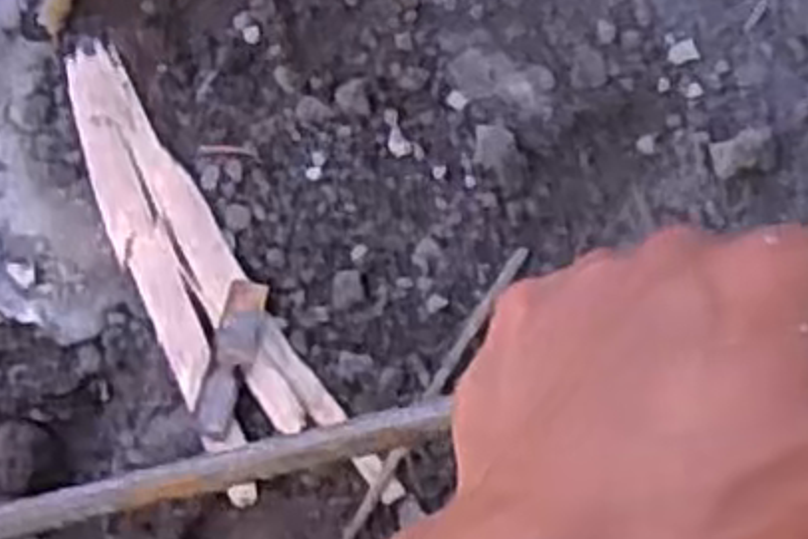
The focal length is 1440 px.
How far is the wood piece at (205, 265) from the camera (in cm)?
50.5
